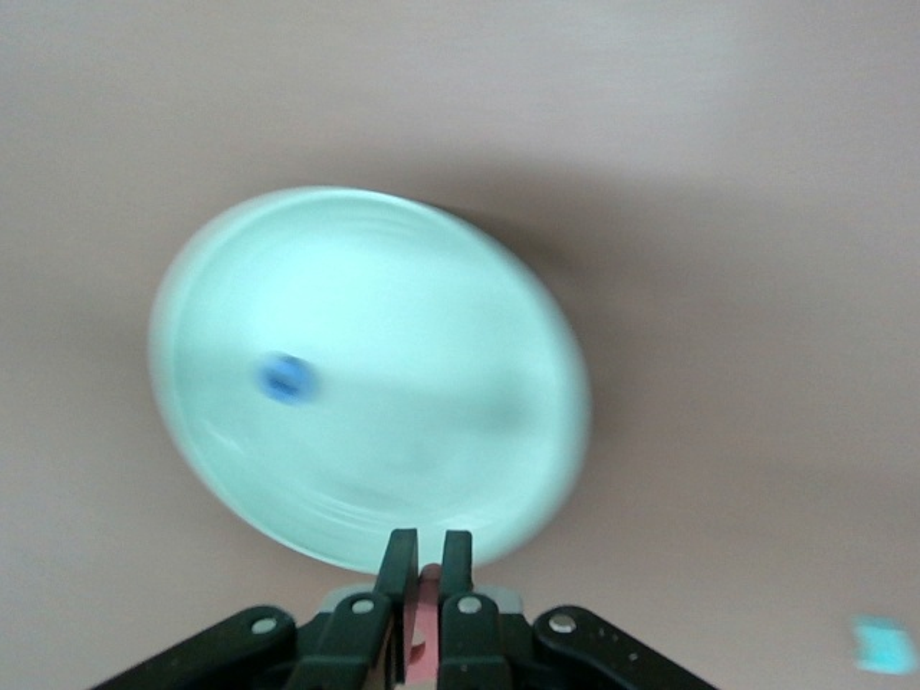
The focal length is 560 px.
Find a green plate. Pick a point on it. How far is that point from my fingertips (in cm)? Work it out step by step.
Where the fingertips would meet: at (429, 561), depth ≈ 16.4 cm
Green plate: at (365, 373), depth ≈ 27.7 cm
Forward = object depth − fingertip depth = 27.7 − 16.4 = 11.3 cm
Right of the fingertips ≈ -3.9 cm
Down from the fingertips ≈ -5.1 cm
Total distance = √(forward² + right² + down²) = √(11.3² + (-3.9)² + (-5.1)²) = 13.0 cm
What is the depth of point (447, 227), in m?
0.228
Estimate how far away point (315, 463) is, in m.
0.302
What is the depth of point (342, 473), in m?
0.303
